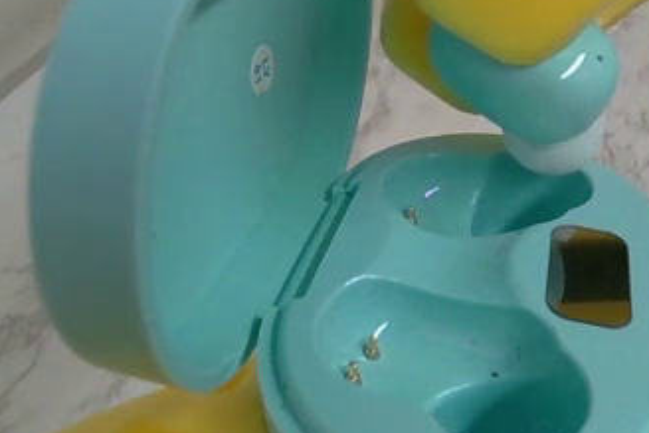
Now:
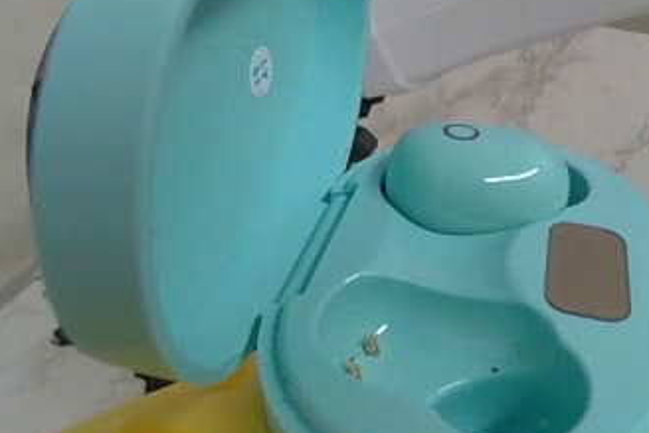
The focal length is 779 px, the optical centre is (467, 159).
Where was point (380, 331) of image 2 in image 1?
moved
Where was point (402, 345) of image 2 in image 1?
moved
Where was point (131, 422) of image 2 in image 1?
on the gripper
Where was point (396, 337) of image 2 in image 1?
moved
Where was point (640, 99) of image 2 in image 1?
hidden
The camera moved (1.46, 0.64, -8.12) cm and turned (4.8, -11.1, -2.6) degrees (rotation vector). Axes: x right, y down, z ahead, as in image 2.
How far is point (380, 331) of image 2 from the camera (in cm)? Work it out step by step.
In image 1: it moved, so can't triangulate
Depth ~ 7.7 cm
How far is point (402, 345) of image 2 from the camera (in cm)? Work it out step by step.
In image 1: it moved, so can't triangulate
Depth ~ 7.6 cm
